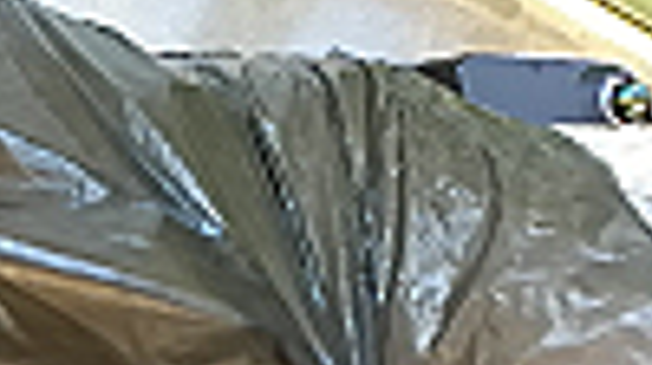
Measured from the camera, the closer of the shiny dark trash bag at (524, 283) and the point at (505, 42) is the shiny dark trash bag at (524, 283).
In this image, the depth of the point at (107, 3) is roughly 75.3 cm.
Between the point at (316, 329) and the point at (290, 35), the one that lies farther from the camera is the point at (290, 35).
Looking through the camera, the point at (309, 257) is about 12.7 cm away.
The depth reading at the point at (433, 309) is 12.7 cm.
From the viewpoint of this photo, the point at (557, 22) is 102.8 cm away.
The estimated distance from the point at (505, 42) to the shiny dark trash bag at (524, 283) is 91.2 cm.
